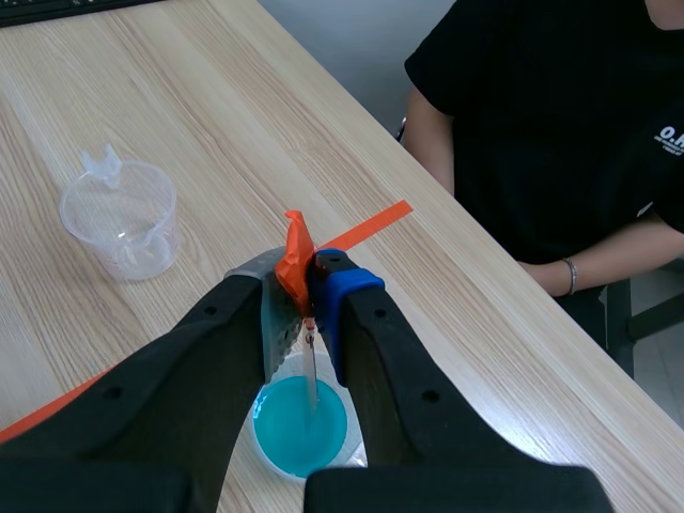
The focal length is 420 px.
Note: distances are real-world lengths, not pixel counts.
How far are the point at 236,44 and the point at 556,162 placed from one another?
50.9cm

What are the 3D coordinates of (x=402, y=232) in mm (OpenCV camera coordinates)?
(66, -27, 516)

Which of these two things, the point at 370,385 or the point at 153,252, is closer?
the point at 370,385

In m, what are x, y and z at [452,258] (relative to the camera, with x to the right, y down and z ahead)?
(0.127, 0.005, 0.511)

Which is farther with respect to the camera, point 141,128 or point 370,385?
point 141,128

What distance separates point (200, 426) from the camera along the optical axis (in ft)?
0.26

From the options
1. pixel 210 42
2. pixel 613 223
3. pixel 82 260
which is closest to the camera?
pixel 82 260

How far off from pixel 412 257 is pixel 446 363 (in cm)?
13.0

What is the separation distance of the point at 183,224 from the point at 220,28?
1.178ft

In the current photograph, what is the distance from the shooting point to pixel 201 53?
60.0cm

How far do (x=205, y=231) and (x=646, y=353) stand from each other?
1.60 metres

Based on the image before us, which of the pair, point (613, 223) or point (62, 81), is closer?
point (62, 81)

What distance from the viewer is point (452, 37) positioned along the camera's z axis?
0.62 m

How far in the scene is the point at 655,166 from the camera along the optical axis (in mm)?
565

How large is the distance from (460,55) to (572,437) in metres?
0.54

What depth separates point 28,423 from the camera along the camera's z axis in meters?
0.34

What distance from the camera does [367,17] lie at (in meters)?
0.84

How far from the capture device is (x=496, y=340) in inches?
18.44

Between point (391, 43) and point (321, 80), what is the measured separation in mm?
348

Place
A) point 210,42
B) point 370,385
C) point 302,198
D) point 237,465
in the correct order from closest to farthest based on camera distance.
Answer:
point 370,385, point 237,465, point 302,198, point 210,42

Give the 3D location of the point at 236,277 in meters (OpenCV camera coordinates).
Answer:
(-0.028, 0.006, 0.104)

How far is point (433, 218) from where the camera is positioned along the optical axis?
1.760 feet

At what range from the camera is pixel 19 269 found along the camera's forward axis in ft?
1.31
